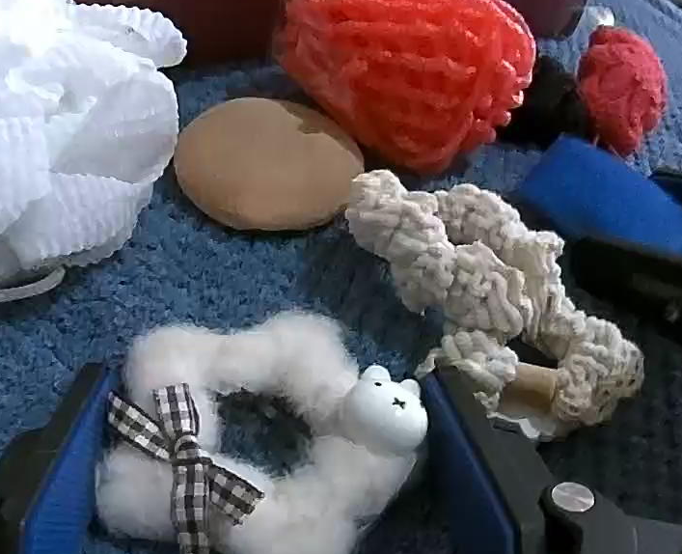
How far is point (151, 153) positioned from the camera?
0.426ft

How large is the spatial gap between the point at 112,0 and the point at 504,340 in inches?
5.80

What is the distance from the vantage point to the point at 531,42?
0.159 meters

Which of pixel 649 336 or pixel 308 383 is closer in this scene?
pixel 308 383

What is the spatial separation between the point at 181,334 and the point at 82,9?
8.1 centimetres

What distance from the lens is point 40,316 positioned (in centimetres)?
12.4

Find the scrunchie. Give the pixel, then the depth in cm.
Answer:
(263, 479), 9.9 cm

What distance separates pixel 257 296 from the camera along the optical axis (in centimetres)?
14.1

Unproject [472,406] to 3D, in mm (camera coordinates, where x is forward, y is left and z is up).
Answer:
(103, -24, -23)

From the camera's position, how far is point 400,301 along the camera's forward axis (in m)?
0.146

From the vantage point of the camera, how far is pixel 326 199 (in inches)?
6.29

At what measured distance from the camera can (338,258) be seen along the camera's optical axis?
154mm

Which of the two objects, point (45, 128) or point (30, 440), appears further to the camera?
point (45, 128)

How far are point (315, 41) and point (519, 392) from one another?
0.376ft

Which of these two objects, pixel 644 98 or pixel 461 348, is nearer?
pixel 461 348

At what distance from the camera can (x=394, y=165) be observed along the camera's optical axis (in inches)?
7.12

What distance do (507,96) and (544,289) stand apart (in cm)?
6.2

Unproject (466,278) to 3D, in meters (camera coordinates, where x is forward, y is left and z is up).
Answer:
(0.130, -0.028, -0.001)
